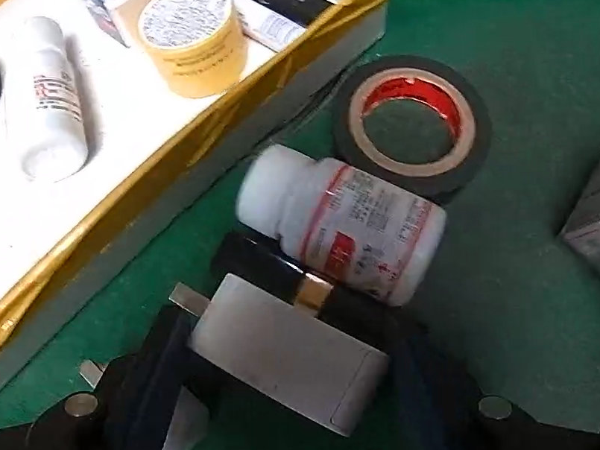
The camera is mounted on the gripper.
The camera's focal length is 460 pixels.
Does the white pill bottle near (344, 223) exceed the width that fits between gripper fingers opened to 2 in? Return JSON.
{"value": false}
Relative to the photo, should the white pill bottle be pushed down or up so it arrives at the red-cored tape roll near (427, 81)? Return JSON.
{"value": "up"}
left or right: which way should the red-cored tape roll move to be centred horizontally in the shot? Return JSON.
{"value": "left"}
